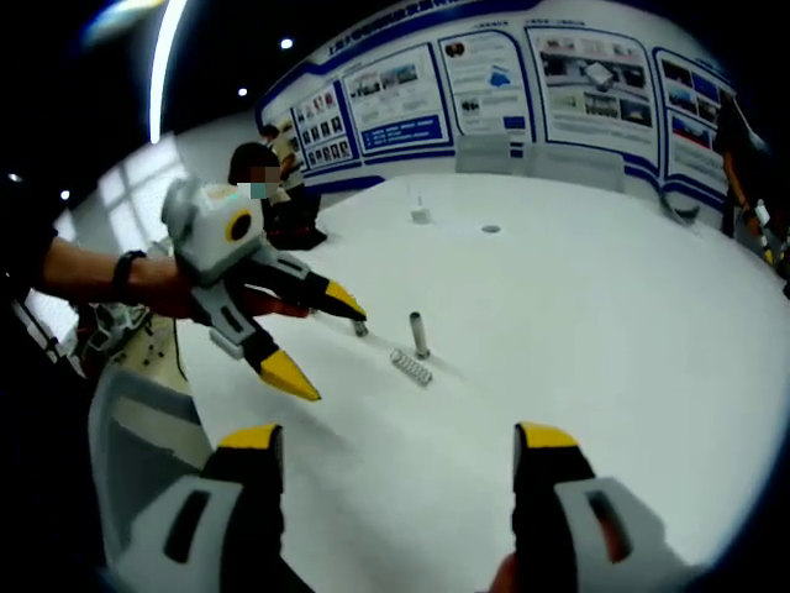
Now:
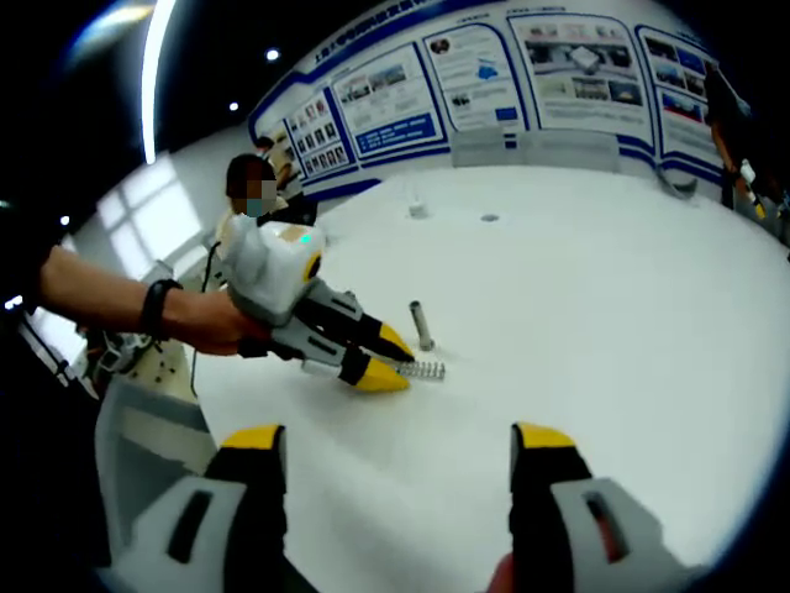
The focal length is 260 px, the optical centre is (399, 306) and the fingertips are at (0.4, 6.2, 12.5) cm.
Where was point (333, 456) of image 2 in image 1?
[330, 456]
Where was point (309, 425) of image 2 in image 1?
[305, 423]
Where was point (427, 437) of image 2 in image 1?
[423, 441]
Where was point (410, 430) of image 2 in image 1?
[406, 433]
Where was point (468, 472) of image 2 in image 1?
[462, 475]
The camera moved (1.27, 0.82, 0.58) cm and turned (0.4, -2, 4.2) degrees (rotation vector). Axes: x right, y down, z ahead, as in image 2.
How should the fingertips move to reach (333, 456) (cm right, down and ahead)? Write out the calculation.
In image 1: (330, 456)
Lens distortion: significant, but it mostly cancels in the depth
Without the rotation = (330, 456) rotated by (-0.4, 2, -4.2) degrees = (351, 462)
Disparity in x = 351 − 333 = 18 px
Pixels from centre = 351 − 399 = -48 px
Depth = (focal length × move right − pixels from centre × move ahead) / disparity = (260 × 1.27 − (-48) × 0.58) / 18 = (330.2 − (-27.84)) / 18 = 358.04 / 18 = 19.9 cm
Right of the camera ≈ -5.8 cm
Down from the camera ≈ 13.4 cm
Offset = (right, down, depth) − fingertips = (-5.8, 13.4, 19.9) − (0.4, 6.2, 12.5) = (-6.2, 7.2, 7.4) cm
Between the fingers? no
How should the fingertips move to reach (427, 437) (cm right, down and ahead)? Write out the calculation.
In image 1: (423, 441)
Lens distortion: small
Without the rotation = (423, 441) rotated by (-0.4, 2, -4.2) degrees = (442, 441)
Disparity in x = 442 − 427 = 15 px
Pixels from centre = 442 − 399 = 43 px
Depth = (focal length × move right − pixels from centre × move ahead) / disparity = (260 × 1.27 − 43 × 0.58) / 15 = (330.2 − 24.94) / 15 = 305.26 / 15 = 20.4 cm
Right of the camera ≈ 2.5 cm
Down from the camera ≈ 11.5 cm
Offset = (right, down, depth) − fingertips = (2.5, 11.5, 20.4) − (0.4, 6.2, 12.5) = (2.1, 5.3, 7.9) cm
Between the fingers? no
